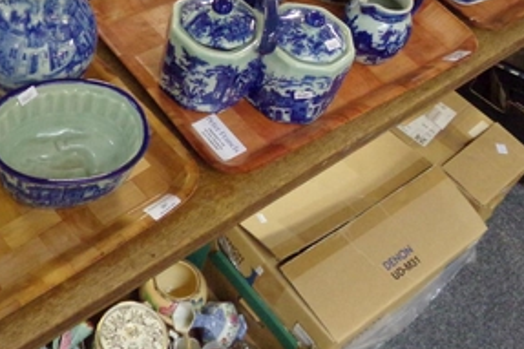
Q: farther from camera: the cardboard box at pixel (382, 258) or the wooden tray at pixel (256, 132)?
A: cardboard box
